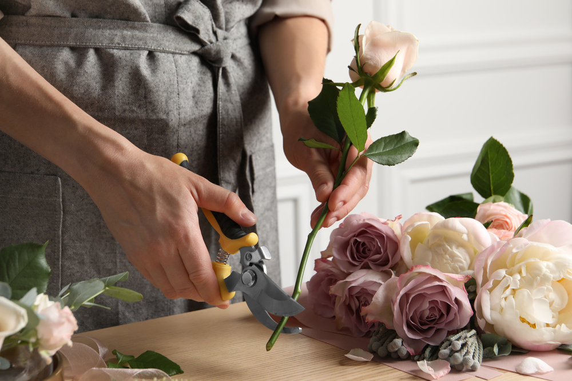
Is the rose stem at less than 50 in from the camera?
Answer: yes
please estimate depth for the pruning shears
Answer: 27.5 in
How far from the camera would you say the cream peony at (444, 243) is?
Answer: 27.7 in
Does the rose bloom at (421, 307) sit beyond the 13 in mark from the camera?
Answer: yes
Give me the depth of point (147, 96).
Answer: 34.7 in
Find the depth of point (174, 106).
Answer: 35.4 in
